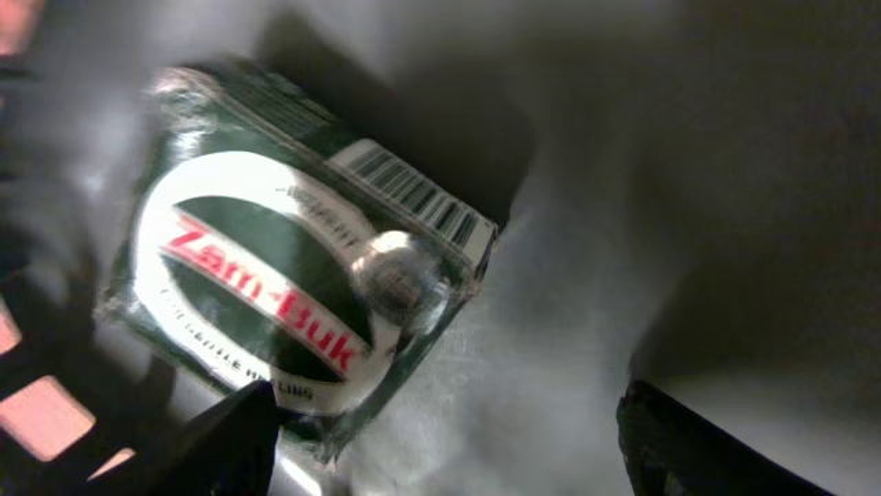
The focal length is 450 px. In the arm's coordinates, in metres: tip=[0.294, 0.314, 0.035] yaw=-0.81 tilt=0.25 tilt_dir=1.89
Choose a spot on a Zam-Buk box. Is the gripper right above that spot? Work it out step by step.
Zam-Buk box: at (298, 298)
Going straight down, the gripper lands at: (454, 366)
Gap right in the picture ≈ -0.024 m
Gap up in the picture ≈ 0.028 m
Picture right, in the arm's axes = (cos(yaw), sin(yaw)) = (cos(-0.81), sin(-0.81)) = (0.689, -0.724)
Picture up, in the arm's axes = (-sin(yaw), cos(yaw)) = (0.724, 0.689)
Move = gap right × picture right + gap up × picture up = -0.024 × (0.689, -0.724) + 0.028 × (0.724, 0.689) = (0.004, 0.037) m
Goal = tip + move = (0.294, 0.314) + (0.004, 0.037) = (0.298, 0.351) m
Distance to move = √(0.004² + 0.037²) = 0.037 m
Lined up (within 0.02 m)? 0.037 ≥ 0.02, so no
